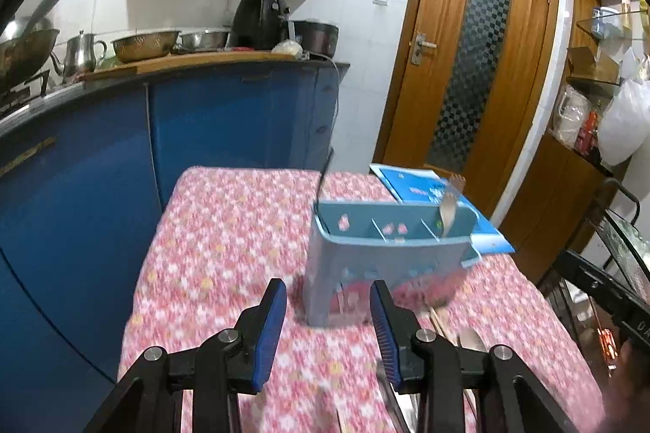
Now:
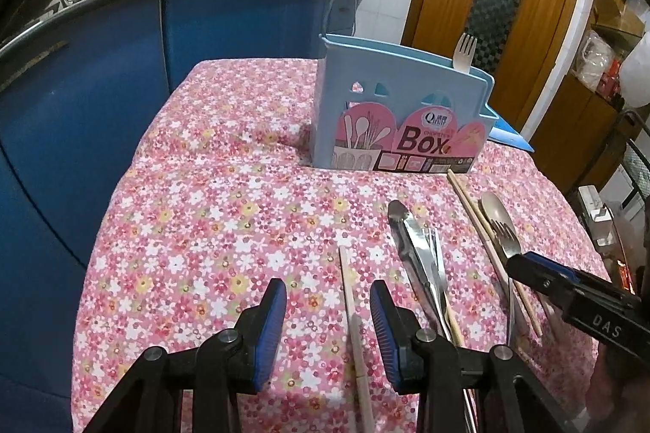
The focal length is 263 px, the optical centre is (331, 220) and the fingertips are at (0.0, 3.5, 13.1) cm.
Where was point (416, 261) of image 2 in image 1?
[400, 415]
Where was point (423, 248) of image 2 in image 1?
[406, 407]
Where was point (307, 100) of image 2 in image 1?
[297, 239]
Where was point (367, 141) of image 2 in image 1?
[357, 308]
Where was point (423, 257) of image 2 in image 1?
[406, 414]
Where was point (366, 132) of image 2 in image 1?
[356, 302]
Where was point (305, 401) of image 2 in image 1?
out of view
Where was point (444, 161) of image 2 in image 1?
[426, 305]
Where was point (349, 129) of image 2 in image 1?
[341, 302]
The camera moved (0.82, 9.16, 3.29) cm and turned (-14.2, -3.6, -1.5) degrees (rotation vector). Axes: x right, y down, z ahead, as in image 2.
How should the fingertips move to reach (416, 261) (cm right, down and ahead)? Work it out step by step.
Same point in image 1: (400, 415)
Lens distortion: too large to triangulate
Estimated depth ≈ 17.4 cm
Right of the camera ≈ 5.9 cm
Down from the camera ≈ 2.9 cm
Offset = (right, down, depth) − fingertips = (5.9, 2.9, 17.4) − (0.0, 3.5, 13.1) = (5.9, -0.6, 4.3) cm
If I closed now, would that point be between the fingertips? no
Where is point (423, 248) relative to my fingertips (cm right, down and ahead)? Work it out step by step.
Same point in image 1: (406, 407)
Lens distortion: too large to triangulate
Estimated depth ≈ 18.1 cm
Right of the camera ≈ 6.6 cm
Down from the camera ≈ 2.0 cm
Offset = (right, down, depth) − fingertips = (6.6, 2.0, 18.1) − (0.0, 3.5, 13.1) = (6.6, -1.5, 5.0) cm
If I closed now, would that point be between the fingertips? no
